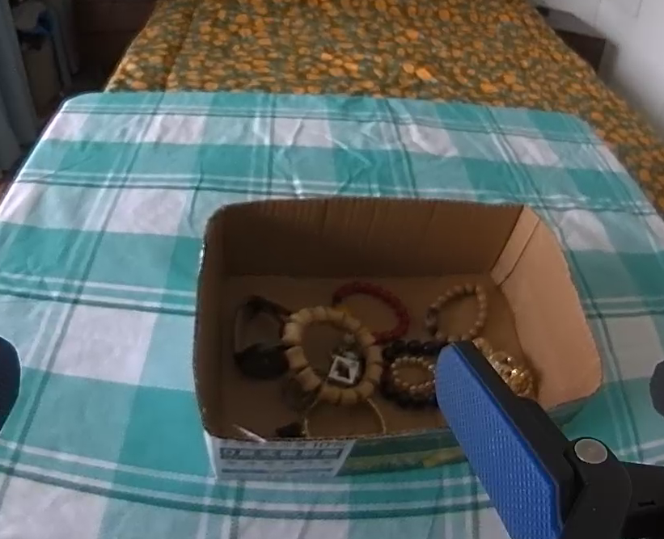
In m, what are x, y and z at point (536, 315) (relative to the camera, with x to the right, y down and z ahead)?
(0.190, 0.046, 0.433)

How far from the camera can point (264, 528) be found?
1.034ft

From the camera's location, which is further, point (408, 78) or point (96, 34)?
point (96, 34)

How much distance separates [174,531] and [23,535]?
0.358ft

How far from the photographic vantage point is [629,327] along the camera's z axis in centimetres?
47.7

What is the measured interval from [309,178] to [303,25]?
1331 mm

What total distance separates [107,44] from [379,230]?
222.8cm

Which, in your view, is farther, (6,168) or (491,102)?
(6,168)

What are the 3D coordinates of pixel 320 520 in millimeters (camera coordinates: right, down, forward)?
(0, 179, 324)

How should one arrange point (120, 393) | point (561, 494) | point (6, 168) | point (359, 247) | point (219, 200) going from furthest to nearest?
point (6, 168), point (219, 200), point (359, 247), point (120, 393), point (561, 494)

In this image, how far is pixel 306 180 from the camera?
1.903 feet

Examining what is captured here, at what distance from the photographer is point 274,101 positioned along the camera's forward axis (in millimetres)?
703

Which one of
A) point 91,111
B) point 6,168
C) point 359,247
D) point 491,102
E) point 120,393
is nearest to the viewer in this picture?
point 120,393

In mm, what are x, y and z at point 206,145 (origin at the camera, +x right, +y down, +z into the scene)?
(-158, -158, 610)

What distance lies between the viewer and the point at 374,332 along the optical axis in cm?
43.3

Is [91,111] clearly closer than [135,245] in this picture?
No

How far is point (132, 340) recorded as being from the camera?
15.77 inches

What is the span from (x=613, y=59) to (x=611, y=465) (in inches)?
119.36

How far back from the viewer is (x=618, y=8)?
2215mm

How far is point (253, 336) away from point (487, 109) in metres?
0.577

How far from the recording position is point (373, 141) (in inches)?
25.76

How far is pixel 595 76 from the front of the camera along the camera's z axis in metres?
1.660

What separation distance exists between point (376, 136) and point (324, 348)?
35.5 cm
